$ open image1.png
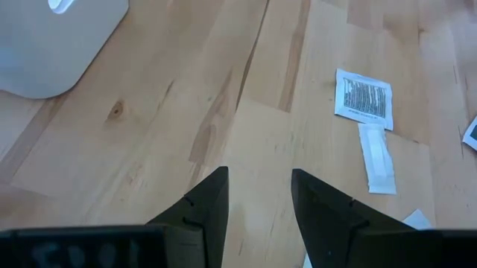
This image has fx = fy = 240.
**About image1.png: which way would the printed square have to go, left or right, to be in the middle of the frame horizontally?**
left

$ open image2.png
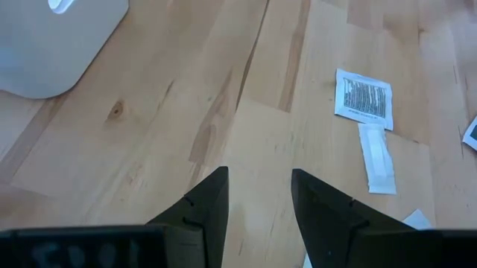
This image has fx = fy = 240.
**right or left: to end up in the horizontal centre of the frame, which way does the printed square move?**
left

